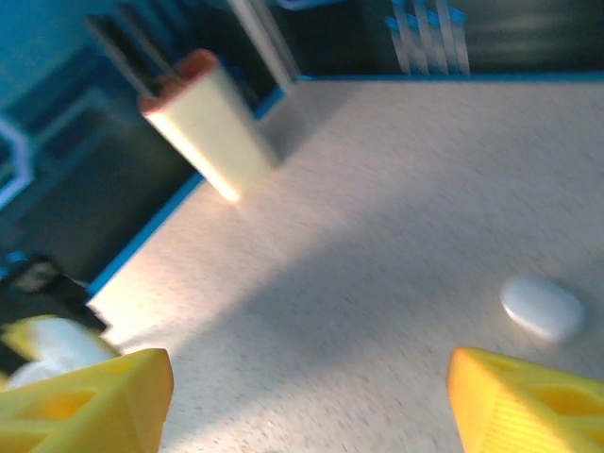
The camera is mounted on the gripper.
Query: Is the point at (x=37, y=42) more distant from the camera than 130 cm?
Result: Nope.
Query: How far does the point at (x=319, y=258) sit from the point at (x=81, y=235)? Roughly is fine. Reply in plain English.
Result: It's about 50 cm.
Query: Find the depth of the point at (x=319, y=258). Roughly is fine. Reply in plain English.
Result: Roughly 48 cm from the viewpoint.
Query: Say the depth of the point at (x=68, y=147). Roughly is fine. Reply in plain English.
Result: Its depth is about 65 cm.
